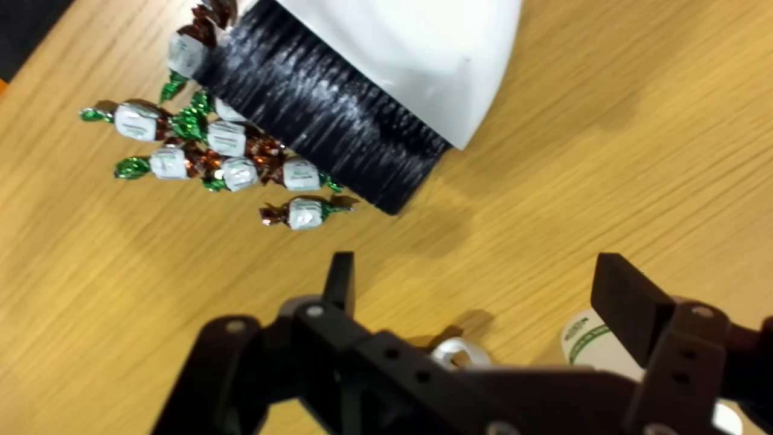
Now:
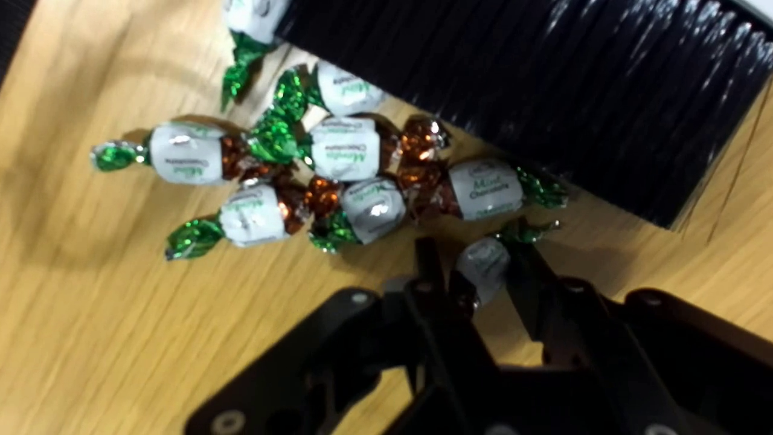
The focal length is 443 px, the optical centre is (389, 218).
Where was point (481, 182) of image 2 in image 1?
[298, 172]
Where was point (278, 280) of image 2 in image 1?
[180, 201]
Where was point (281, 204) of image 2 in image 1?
[186, 160]
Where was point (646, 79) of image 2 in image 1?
[379, 141]
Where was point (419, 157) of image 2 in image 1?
[268, 151]
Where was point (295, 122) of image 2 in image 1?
[202, 117]
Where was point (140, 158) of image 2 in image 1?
[107, 119]
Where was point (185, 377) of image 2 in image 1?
[112, 248]
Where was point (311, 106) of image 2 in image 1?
[211, 111]
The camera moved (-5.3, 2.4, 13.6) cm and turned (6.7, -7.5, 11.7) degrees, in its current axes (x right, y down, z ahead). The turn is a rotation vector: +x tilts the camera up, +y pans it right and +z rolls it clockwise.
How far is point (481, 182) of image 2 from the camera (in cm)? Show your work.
Match in image 1: (298, 172)
Lens distortion: small
Corrected for the turn = (298, 172) rotated by (-6.7, 7.5, -11.7) degrees = (355, 237)
Shift in x = 355 - 481 = -126 px
Pixels from centre = 355 - 389 = -34 px
Depth = (focal length * move right - pixels from centre * move ahead) / shift = (443 * (-5.3) - (-34) * 13.6) / (-126) = (-2347.9 - (-462.4)) / (-126) = -1885.5 / (-126) = 15.0 cm
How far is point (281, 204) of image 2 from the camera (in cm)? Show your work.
Match in image 1: (186, 160)
Lens distortion: small
Corrected for the turn = (186, 160) rotated by (-6.7, 7.5, -11.7) degrees = (251, 248)
Shift in y = 248 - 204 = 44 px
Pixels from centre = 248 - 218 = 30 px
Depth = (focal length * move down - pixels from centre * move ahead) / shift = (443 * 2.4 - 30 * 13.6) / 44 = (1063.2 - 408) / 44 = 655.2 / 44 = 14.9 cm
